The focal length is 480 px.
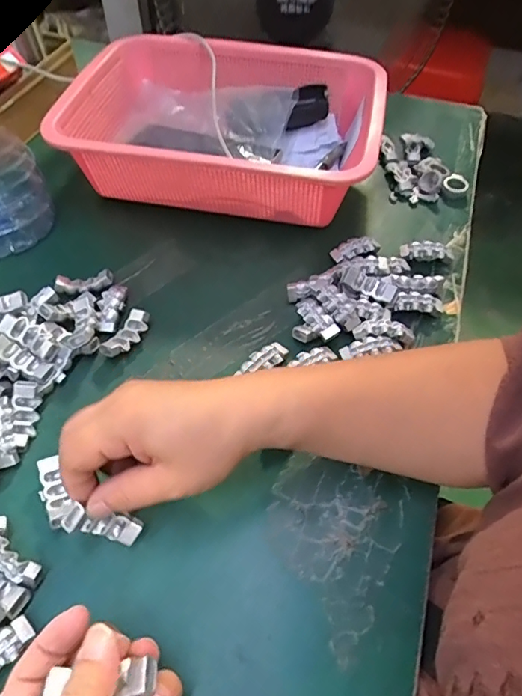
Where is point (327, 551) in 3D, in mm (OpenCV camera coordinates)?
(41, 126, 300)

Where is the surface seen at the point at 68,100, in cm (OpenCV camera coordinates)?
(-18.4, -23.6, 45.9)

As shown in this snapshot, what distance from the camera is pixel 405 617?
27.9 cm

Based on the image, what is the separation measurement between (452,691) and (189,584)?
5.72 inches

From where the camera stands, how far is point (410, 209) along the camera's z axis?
1.622 feet

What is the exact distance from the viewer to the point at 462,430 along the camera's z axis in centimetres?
28.4

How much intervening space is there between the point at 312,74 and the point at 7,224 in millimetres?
360

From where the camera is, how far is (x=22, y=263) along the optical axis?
17.99 inches

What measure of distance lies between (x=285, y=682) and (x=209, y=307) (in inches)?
10.65

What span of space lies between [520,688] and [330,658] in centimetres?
11.5

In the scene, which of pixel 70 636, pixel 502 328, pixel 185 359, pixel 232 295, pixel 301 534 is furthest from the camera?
pixel 502 328

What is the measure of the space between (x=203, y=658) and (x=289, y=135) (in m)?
0.47

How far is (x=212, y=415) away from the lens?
249mm

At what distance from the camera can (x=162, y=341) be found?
1.282 feet

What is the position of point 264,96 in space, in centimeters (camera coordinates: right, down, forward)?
(0.3, -25.2, 48.3)

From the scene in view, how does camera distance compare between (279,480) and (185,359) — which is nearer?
(279,480)

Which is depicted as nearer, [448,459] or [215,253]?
[448,459]

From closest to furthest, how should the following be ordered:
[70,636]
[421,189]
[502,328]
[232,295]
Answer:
[70,636], [232,295], [421,189], [502,328]

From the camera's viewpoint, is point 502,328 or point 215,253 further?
point 502,328

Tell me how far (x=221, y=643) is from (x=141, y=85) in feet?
1.84

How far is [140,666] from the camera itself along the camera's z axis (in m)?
0.21

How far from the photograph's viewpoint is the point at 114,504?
0.870 feet

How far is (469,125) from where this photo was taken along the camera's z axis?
573 millimetres
